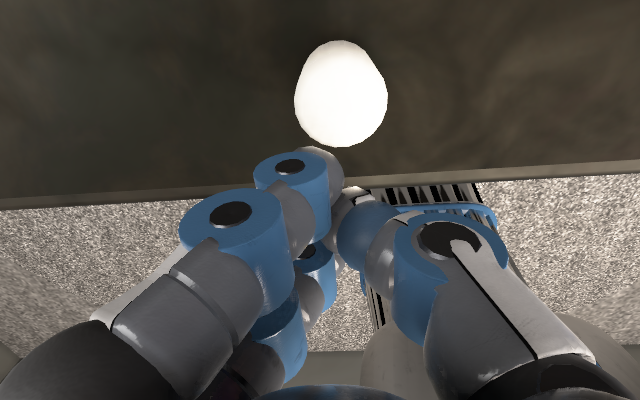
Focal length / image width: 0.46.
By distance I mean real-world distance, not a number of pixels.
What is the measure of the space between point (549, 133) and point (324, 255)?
18.3 cm

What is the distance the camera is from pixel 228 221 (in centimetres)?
6.6

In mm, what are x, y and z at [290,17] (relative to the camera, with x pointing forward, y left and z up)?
(163, 16, 98)

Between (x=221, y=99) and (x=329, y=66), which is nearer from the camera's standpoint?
(x=329, y=66)

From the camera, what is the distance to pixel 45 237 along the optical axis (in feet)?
4.61

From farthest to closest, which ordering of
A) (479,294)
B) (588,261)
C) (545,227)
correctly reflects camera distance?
(588,261)
(545,227)
(479,294)

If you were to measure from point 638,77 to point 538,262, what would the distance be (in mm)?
1532

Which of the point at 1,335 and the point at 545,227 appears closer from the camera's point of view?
the point at 545,227

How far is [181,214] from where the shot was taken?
1311 mm

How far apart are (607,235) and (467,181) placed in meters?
1.59

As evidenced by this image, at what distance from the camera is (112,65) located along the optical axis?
0.588 ft

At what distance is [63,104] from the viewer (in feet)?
0.63

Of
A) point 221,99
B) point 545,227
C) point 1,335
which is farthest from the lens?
point 1,335

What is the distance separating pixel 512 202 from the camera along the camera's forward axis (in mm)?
1234

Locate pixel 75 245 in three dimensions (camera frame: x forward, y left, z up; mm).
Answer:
(1428, 1144, -213)

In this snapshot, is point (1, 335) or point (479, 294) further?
point (1, 335)

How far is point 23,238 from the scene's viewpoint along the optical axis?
1.41m

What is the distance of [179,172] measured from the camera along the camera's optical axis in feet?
0.72

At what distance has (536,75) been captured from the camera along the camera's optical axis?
0.579 ft

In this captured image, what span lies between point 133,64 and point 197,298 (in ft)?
0.59

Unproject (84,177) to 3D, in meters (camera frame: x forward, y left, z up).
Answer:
(0.223, 0.172, 0.016)

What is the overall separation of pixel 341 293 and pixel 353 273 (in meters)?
0.16

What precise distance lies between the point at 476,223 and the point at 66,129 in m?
0.25
